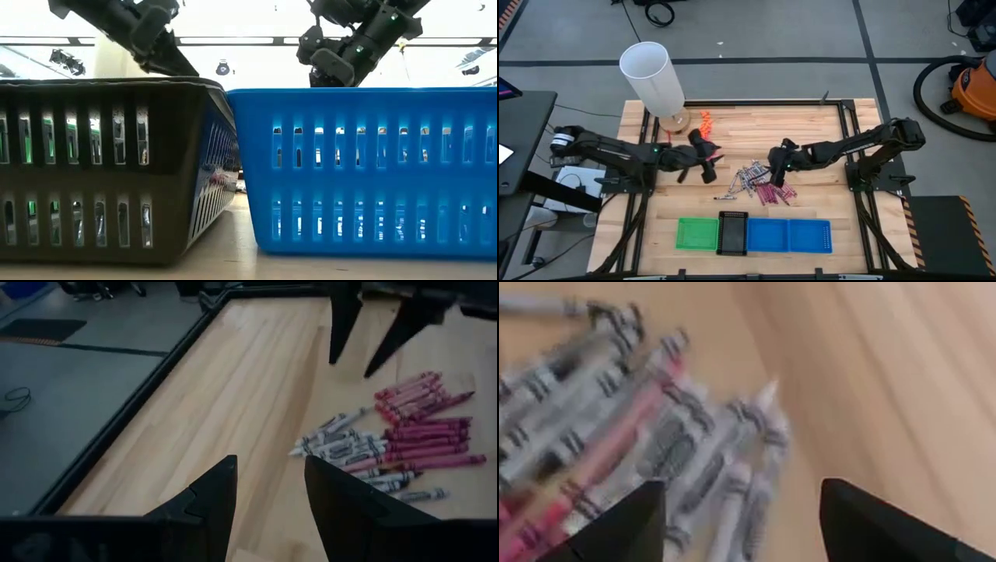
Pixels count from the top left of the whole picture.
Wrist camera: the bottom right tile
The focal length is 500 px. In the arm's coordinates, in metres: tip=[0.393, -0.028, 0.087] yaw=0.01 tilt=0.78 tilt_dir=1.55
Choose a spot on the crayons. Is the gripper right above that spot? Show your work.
Crayons: at (584, 440)
Going straight down, the gripper lands at: (723, 555)
Gap right in the picture: about -0.058 m
Gap up in the picture: about 0.046 m
Picture right, in the arm's axes = (cos(yaw), sin(yaw)) = (cos(0.01), sin(0.01)) = (1.000, 0.010)
Picture up, in the arm's axes = (-sin(yaw), cos(yaw)) = (-0.010, 1.000)
Move = gap right * picture right + gap up * picture up = -0.058 * (1.000, 0.010) + 0.046 * (-0.010, 1.000) = (-0.058, 0.045) m
Goal = tip + move = (0.393, -0.028) + (-0.058, 0.045) = (0.335, 0.017) m
Length of the move = sqrt((-0.058)^2 + 0.045^2) = 0.073 m
Lined up (within 0.02 m)? 0.073 >= 0.02, so no
